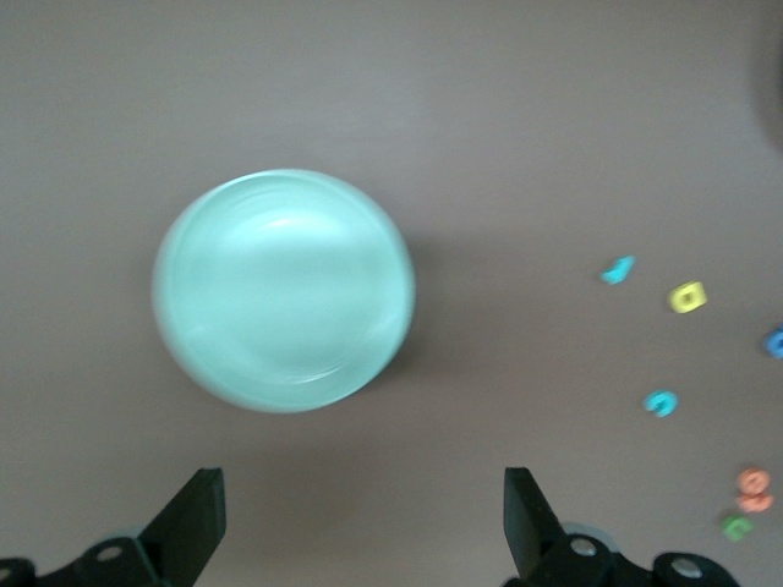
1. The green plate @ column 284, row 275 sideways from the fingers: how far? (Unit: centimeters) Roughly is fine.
8 to the left
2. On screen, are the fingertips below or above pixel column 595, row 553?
above
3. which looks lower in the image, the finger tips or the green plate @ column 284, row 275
the finger tips
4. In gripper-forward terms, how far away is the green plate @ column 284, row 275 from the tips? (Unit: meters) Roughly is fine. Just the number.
0.24
